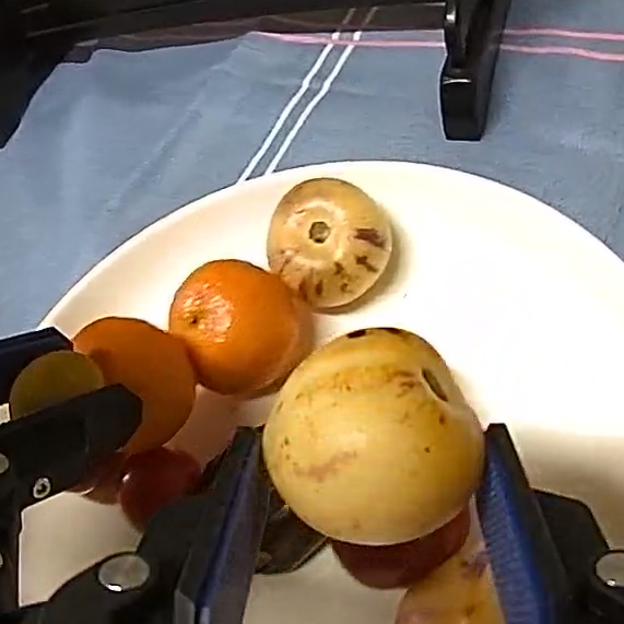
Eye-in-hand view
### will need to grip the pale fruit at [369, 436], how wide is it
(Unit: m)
Approx. 0.034 m.

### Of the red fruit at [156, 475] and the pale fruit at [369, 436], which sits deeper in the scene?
The red fruit.

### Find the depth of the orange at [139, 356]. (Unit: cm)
Approx. 19.1 cm.

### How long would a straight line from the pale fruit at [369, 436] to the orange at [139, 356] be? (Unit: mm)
Approx. 116 mm.

